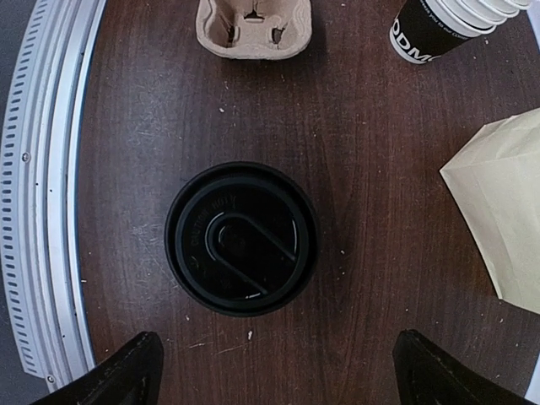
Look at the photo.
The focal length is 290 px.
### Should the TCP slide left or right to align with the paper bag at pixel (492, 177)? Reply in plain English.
To line up with the paper bag at pixel (492, 177), the gripper must shift right.

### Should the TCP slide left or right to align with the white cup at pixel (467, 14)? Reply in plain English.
To line up with the white cup at pixel (467, 14), the gripper must shift right.

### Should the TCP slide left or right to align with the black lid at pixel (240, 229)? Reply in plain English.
To line up with the black lid at pixel (240, 229), the gripper must shift left.

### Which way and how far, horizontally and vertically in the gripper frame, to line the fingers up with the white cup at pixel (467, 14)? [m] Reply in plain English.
The in-plane displacement from the gripper axis to the white cup at pixel (467, 14) amounts to 0.158 m to the right and 0.162 m up.

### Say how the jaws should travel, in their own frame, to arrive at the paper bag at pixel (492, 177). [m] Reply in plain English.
The hand-frame displacement from the fingertips to the paper bag at pixel (492, 177) is 0.200 m to the right, 0.021 m up and 0.141 m forward.

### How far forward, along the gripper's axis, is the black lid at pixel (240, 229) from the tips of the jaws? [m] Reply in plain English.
Moving straight along its axis, the tool tip reaches the level of the black lid at pixel (240, 229) after 0.065 m.

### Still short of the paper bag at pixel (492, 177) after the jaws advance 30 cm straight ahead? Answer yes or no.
no

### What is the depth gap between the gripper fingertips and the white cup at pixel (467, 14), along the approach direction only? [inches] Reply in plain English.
The white cup at pixel (467, 14) lies ahead of the gripper tips, along the gripper axis, by 5.9 in.

